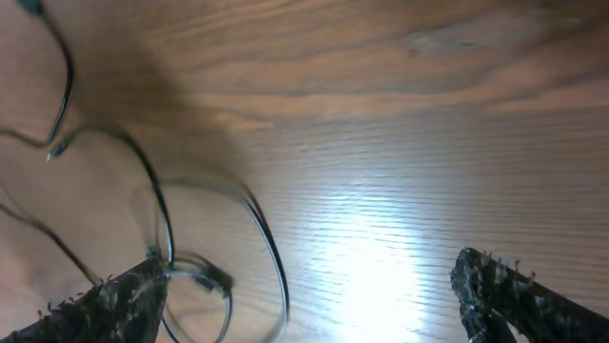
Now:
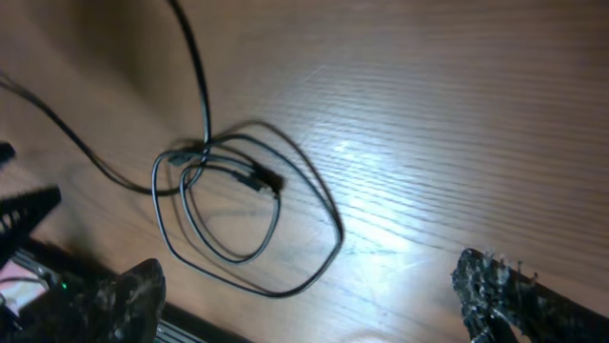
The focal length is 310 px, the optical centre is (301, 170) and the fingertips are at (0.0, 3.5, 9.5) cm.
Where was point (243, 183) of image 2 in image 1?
[202, 284]
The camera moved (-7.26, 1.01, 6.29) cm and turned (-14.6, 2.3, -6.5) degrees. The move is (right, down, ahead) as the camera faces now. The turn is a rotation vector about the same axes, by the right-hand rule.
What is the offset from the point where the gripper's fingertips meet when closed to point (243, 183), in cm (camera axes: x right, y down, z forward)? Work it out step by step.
Match in image 1: (202, 284)
Lens distortion: small
With the camera's turn undone = (202, 284) rotated by (14.6, -2.3, 6.5) degrees = (186, 190)
Shift in x = 186 − 243 = -57 px
Pixels from centre = 186 − 301 = -115 px
Depth = (focal length × move right − pixels from centre × move ahead) ÷ shift = (310 × (-7.26) − (-115) × 6.29) ÷ (-57) = (-2250.6 − (-723.35)) ÷ (-57) = -1527.25 ÷ (-57) = 26.8 cm
Right of the camera = (x − centre x) × depth ÷ focal length = (243 − 301) × 26.8 ÷ 310 = -5.0 cm
Down from the camera = (y − centre y) × depth ÷ focal length = (183 − 170) × 26.8 ÷ 310 = 1.1 cm
From the fingertips = (right, down, depth) − fingertips = (-5.0, 1.1, 26.8) − (0.0, 3.5, 9.5) = (-5.0, -2.4, 17.3) cm
Between the fingers? no
